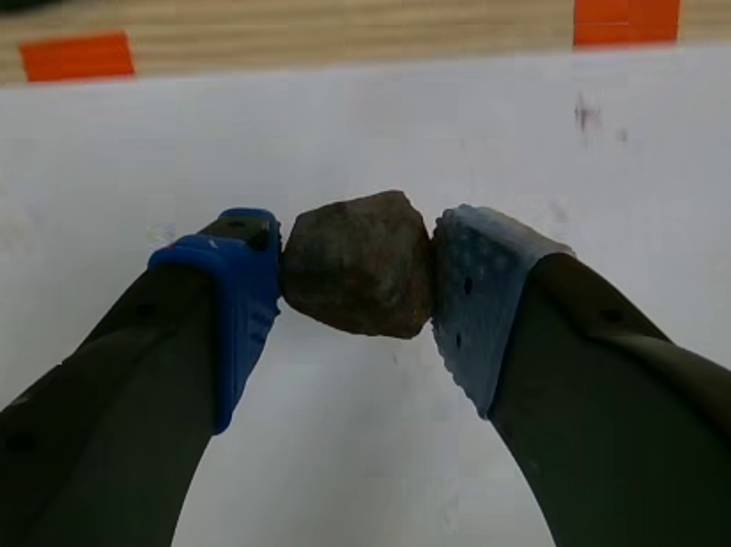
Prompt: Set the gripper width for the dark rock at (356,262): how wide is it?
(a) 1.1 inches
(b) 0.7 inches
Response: (a) 1.1 inches

